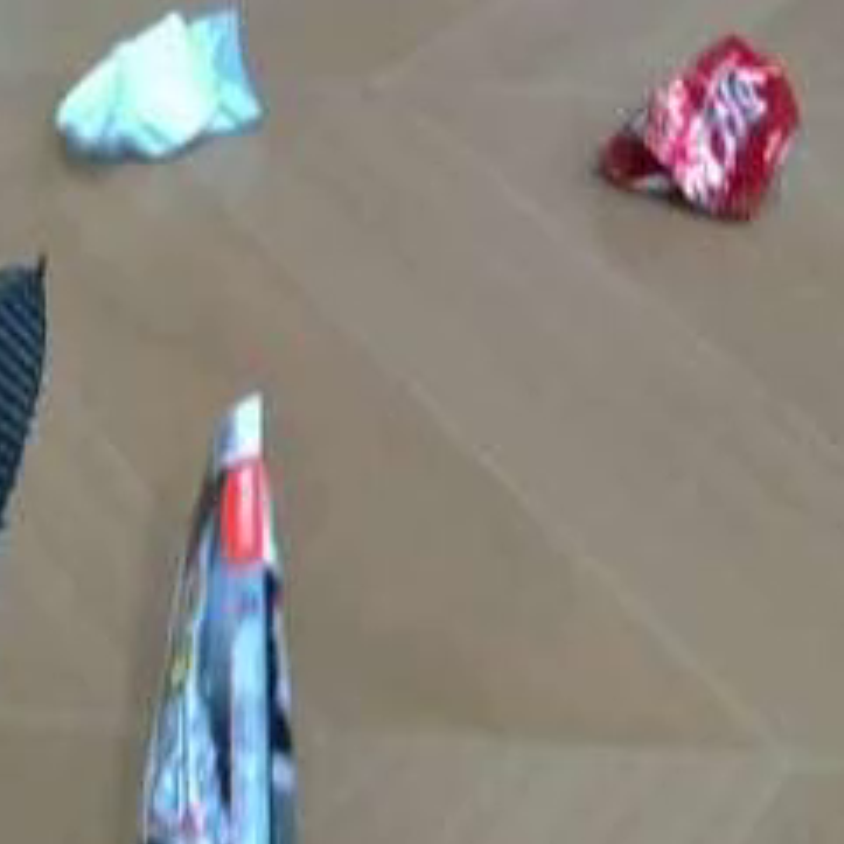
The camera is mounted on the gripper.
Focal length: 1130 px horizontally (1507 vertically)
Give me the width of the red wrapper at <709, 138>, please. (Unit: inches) 3.3 in.
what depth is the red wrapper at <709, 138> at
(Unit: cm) 68.9 cm.
